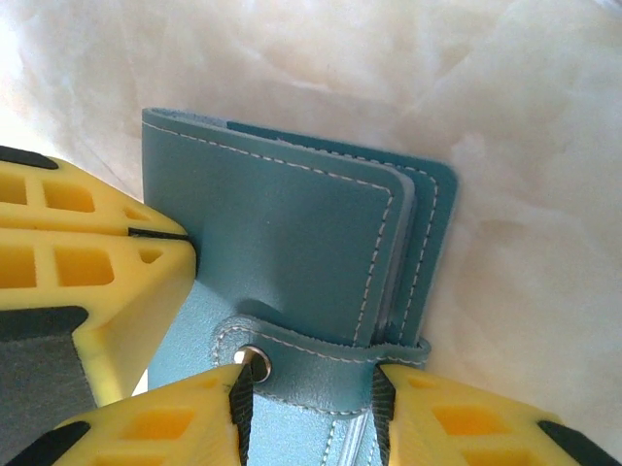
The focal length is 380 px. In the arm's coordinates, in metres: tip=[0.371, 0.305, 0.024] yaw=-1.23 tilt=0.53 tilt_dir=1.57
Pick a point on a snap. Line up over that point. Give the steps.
Snap: pixel (255, 358)
Spot straight below the gripper: (313, 381)
Error right in the image ≈ -0.014 m
Error up in the image ≈ 0.005 m
Image right, in the arm's axes = (cos(yaw), sin(yaw)) = (cos(-1.23), sin(-1.23)) = (0.334, -0.942)
Image up, in the arm's axes = (-sin(yaw), cos(yaw)) = (0.942, 0.334)
Move = error right · image right + error up · image up = -0.014 · (0.334, -0.942) + 0.005 · (0.942, 0.334) = (0.000, 0.015) m
New position = tip + move = (0.371, 0.305) + (0.000, 0.015) = (0.371, 0.320) m
Distance to move = √(0.000² + 0.015²) = 0.015 m
Already lined up (within 0.02 m)? 0.015 < 0.02, so yes
